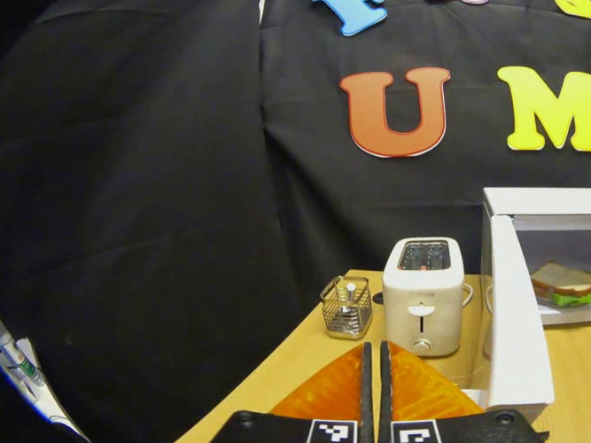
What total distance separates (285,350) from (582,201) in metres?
0.599

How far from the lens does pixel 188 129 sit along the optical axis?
0.637 meters

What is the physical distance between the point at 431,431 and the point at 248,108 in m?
0.807

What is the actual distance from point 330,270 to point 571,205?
0.669 meters

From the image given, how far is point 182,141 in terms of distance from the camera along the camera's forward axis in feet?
2.082

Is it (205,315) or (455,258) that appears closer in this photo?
(455,258)

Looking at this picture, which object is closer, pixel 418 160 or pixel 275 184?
pixel 418 160

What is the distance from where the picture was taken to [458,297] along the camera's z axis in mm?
317

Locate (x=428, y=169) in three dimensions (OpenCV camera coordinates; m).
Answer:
(0.340, -0.158, 0.667)

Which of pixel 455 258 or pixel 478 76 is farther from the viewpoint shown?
pixel 478 76

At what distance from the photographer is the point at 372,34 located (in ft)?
2.165

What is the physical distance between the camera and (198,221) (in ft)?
2.245

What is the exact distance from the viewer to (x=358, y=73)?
695mm

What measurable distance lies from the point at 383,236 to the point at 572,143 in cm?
64.0

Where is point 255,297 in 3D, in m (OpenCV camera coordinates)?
(-0.124, 0.241, 0.787)

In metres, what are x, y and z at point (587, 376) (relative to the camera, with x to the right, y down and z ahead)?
(0.371, 0.257, 0.169)

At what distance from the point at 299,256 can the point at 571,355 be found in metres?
0.744

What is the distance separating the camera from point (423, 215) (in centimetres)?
68.9

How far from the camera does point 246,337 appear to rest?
0.773m

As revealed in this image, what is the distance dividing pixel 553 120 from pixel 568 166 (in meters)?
0.155

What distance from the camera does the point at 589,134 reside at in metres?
0.422
